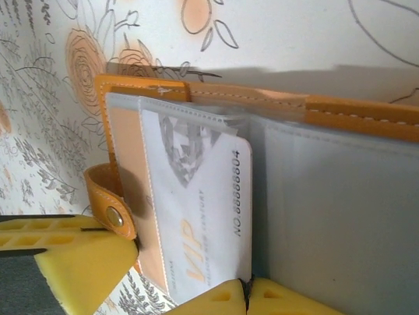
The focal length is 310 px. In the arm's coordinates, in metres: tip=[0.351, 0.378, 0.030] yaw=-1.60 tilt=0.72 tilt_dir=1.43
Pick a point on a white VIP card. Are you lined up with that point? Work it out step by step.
White VIP card: pixel (198, 203)
Where the gripper would land if it went straight down: (274, 271)
Offset right in the picture ≈ -0.018 m
Offset up in the picture ≈ 0.026 m
Picture right, in the arm's axes = (cos(yaw), sin(yaw)) = (cos(-1.60), sin(-1.60)) = (-0.029, -1.000)
Picture up, in the arm's axes = (-sin(yaw), cos(yaw)) = (1.000, -0.029)
Move = offset right × picture right + offset up × picture up = -0.018 × (-0.029, -1.000) + 0.026 × (1.000, -0.029) = (0.027, 0.017) m
New position = tip + move = (0.351, 0.378) + (0.027, 0.017) = (0.378, 0.395) m
Distance to move = √(0.027² + 0.017²) = 0.032 m
Lined up (within 0.02 m)? 0.032 ≥ 0.02, so no
